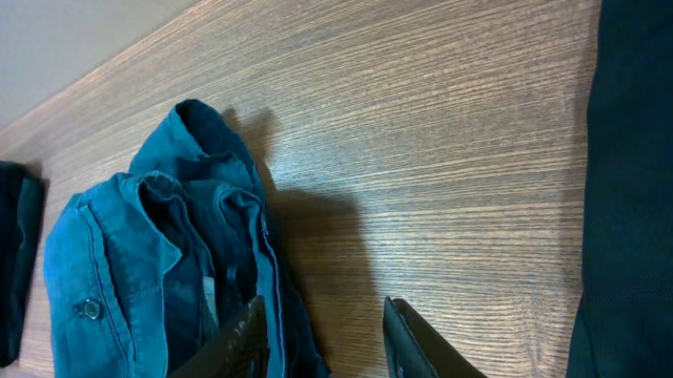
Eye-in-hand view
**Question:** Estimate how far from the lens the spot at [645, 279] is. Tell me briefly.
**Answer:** Roughly 13.2 cm.

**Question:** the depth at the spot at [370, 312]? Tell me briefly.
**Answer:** 20.1 cm or so.

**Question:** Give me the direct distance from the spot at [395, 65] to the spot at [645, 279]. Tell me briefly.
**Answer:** Around 16.3 cm, point to point.

